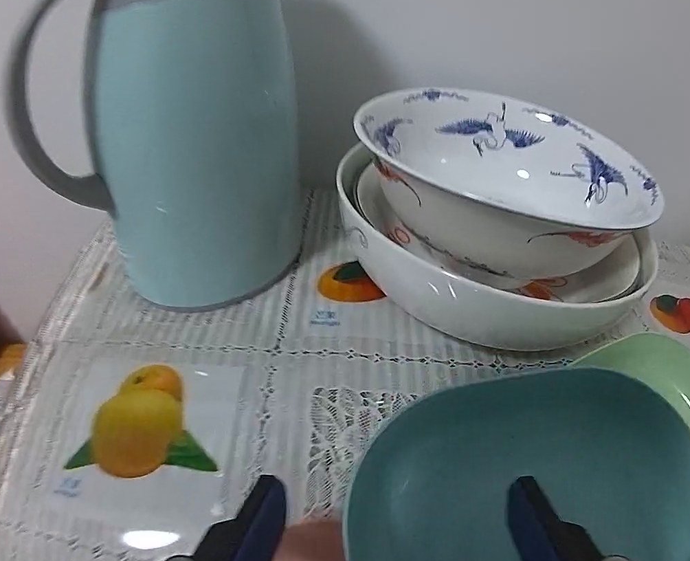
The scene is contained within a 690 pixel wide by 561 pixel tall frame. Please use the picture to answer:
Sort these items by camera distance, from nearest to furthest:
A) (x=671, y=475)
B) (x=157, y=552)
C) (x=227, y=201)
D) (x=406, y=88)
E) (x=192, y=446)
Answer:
(x=671, y=475), (x=157, y=552), (x=192, y=446), (x=227, y=201), (x=406, y=88)

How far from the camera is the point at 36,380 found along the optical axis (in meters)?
0.208

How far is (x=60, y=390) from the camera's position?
0.665 ft

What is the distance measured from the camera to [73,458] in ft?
0.564

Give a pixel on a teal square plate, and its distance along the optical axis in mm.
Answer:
(461, 516), 127 mm

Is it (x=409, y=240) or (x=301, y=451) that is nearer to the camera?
(x=301, y=451)

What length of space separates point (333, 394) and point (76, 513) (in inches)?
5.75

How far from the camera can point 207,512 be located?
0.515ft

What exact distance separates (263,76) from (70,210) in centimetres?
28.2

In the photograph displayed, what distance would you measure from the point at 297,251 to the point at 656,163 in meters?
0.336

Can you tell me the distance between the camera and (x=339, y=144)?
0.333 meters

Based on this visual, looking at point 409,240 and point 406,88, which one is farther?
point 406,88

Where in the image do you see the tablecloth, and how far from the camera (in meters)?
(150, 420), 0.190 meters

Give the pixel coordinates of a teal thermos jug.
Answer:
(189, 124)

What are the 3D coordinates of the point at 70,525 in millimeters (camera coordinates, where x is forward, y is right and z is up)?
(145, -137, -104)

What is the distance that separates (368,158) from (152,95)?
13.5 cm

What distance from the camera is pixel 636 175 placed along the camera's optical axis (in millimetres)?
214

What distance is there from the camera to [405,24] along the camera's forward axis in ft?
0.878

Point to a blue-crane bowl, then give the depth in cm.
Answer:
[513,172], 28.7 cm

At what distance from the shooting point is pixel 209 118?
18.5 cm

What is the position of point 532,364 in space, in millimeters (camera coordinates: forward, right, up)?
(219, 106, -45)
